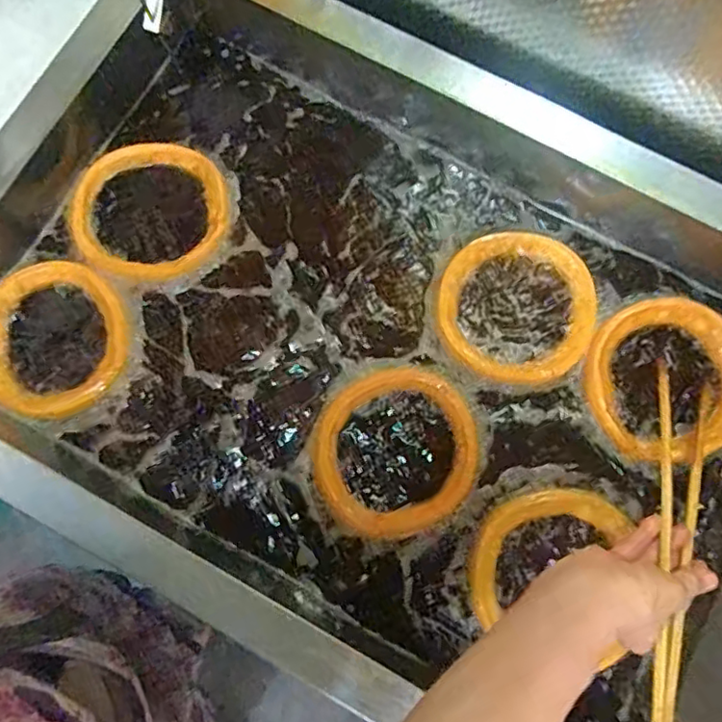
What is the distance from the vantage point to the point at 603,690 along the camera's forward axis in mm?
567

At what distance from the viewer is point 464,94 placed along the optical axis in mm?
638

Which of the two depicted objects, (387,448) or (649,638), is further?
(387,448)

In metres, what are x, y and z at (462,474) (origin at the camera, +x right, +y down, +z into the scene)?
(0.098, 0.110, 0.591)

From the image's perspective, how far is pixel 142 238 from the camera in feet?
2.165

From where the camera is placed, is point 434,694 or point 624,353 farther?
point 624,353

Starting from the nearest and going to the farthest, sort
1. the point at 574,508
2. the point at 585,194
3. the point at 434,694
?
the point at 434,694 → the point at 574,508 → the point at 585,194

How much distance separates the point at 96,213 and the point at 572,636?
1.985 feet

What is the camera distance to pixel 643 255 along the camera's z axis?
67.5 cm

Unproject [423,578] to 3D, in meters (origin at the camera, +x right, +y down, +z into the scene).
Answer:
(0.059, 0.207, 0.577)

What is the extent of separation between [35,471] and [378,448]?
311 millimetres

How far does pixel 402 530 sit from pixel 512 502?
4.28 inches

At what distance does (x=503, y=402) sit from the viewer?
0.622 meters

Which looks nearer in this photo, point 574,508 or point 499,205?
point 574,508

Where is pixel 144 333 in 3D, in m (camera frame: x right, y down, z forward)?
(-0.223, -0.027, 0.634)

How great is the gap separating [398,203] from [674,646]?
1.575 feet

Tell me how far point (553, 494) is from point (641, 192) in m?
0.315

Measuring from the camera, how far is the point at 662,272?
0.672 m

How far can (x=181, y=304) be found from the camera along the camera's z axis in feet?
2.106

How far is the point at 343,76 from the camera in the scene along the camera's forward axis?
2.256 feet

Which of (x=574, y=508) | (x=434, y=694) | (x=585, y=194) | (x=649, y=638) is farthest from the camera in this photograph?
(x=585, y=194)

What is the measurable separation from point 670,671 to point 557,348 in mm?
315

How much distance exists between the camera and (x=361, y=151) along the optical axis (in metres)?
0.697
